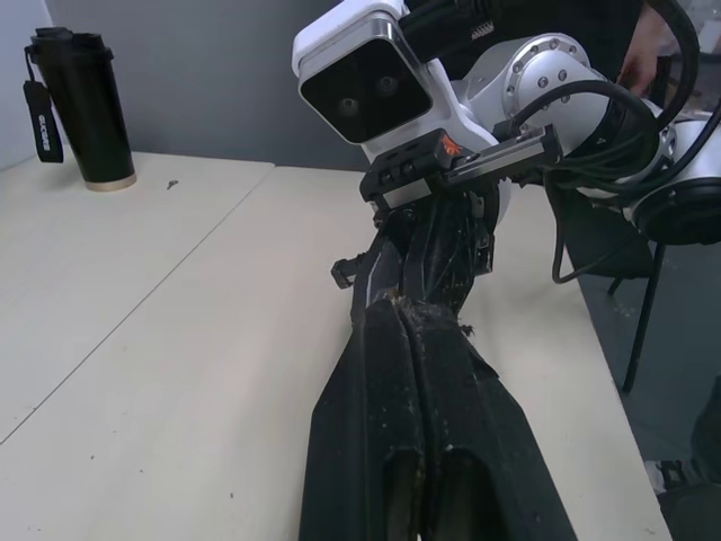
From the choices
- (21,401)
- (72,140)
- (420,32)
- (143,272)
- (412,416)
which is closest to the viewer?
(412,416)

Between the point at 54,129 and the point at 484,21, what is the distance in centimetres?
65.9

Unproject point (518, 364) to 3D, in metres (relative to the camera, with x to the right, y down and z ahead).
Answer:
(0.127, 0.072, 0.354)

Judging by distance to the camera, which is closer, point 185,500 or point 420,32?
point 420,32

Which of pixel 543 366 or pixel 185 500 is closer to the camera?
pixel 185 500

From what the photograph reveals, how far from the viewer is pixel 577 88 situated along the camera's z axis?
0.754ft

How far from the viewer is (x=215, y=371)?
34.8 centimetres

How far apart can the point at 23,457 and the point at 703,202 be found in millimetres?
464

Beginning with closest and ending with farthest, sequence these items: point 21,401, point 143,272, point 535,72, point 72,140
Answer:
point 535,72
point 21,401
point 143,272
point 72,140

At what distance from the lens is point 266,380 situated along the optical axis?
340 mm

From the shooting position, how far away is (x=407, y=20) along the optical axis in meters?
0.16

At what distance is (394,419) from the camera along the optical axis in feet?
0.20

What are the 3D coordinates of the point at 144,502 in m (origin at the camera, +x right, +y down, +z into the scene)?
(-0.125, 0.133, 0.259)

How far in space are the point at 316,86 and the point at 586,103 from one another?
17.3 centimetres

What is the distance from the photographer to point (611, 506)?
0.852 ft

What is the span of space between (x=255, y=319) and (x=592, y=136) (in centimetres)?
29.6

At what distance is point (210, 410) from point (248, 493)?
0.240 ft

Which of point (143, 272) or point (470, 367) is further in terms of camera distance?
point (143, 272)

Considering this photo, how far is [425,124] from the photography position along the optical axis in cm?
18.9

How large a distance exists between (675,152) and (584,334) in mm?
166

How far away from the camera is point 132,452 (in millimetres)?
288

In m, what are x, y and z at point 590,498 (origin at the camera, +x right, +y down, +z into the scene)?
(0.138, 0.134, 0.263)

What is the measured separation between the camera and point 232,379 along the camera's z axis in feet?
1.12
